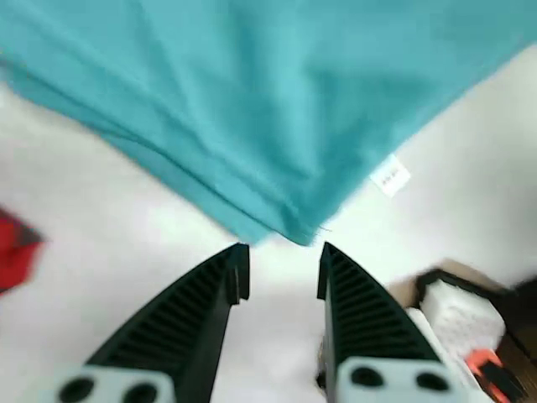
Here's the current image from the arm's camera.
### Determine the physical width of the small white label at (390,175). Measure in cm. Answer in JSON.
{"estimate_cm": 1.5}

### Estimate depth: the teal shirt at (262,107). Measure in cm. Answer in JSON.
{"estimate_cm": 16.0}

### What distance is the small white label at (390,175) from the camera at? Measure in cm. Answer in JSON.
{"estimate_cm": 19.0}

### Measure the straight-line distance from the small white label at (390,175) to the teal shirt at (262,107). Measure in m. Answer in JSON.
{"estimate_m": 0.076}

